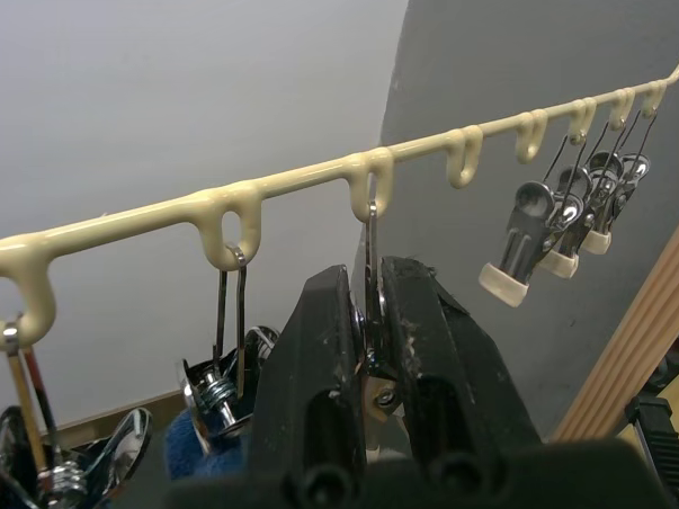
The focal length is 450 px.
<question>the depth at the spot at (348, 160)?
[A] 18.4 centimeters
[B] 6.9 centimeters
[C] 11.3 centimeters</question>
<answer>[C]</answer>
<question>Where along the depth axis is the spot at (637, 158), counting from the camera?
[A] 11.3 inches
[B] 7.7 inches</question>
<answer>[B]</answer>
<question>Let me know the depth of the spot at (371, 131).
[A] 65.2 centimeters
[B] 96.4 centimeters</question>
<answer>[B]</answer>
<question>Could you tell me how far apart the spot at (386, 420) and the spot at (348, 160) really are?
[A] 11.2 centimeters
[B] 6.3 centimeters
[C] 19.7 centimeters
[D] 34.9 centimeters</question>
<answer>[B]</answer>
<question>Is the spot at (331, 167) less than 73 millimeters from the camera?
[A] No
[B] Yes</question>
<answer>[A]</answer>
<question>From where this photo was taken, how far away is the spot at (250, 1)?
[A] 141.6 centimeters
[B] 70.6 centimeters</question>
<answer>[B]</answer>
